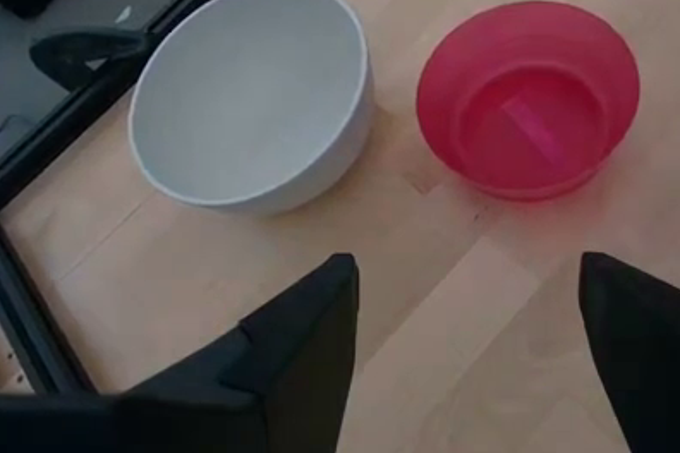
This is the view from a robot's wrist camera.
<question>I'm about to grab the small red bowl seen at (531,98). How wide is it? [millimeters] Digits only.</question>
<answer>115</answer>
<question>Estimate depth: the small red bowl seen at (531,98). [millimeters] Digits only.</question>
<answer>343</answer>
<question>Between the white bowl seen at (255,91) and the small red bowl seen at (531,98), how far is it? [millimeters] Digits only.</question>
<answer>189</answer>
